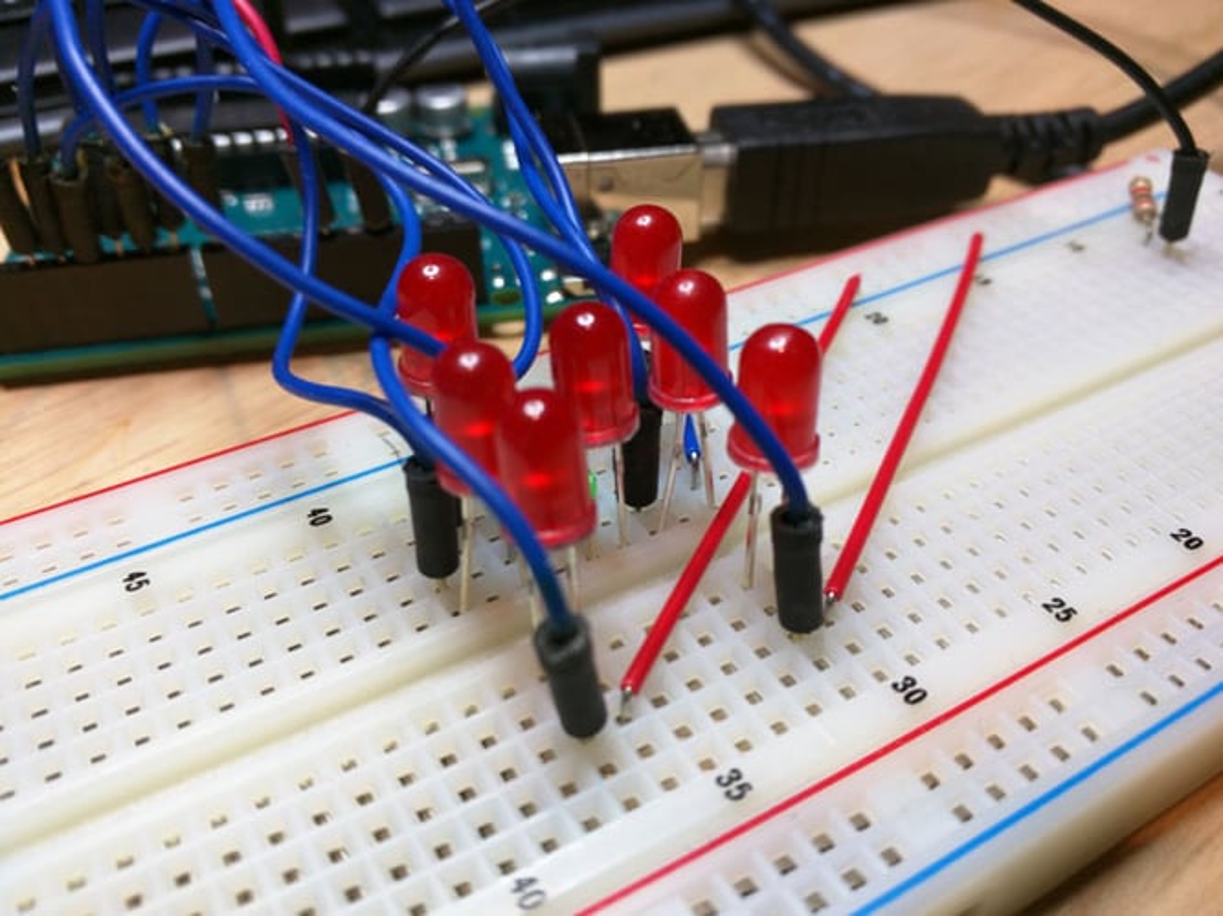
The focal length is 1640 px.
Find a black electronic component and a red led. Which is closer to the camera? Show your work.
Black electronic component: pixel (851, 162), depth ≈ 14.0 cm
Red led: pixel (546, 467), depth ≈ 9.1 cm
Depths: 9.1 < 14.0
Closer to the camera: red led
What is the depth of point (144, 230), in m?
0.126
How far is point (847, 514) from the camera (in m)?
0.111
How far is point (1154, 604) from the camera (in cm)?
10.5
